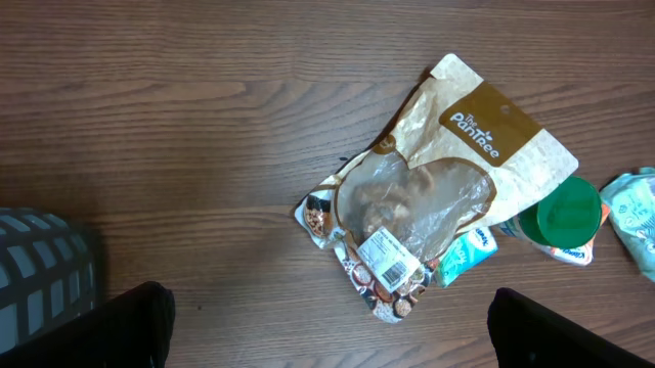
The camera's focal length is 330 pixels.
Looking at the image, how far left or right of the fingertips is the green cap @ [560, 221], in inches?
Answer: 8.0 inches right
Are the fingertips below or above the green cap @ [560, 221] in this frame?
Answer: below
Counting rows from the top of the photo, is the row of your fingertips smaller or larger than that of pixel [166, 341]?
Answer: smaller
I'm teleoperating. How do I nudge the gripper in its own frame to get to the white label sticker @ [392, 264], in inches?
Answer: 2.2 inches right, 4.7 inches down, 6.3 inches forward
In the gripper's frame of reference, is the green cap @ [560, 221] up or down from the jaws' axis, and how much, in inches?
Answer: 3.3 inches down
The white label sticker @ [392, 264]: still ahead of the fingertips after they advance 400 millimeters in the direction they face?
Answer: no
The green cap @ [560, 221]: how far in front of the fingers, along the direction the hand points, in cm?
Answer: approx. 17.4 centimeters
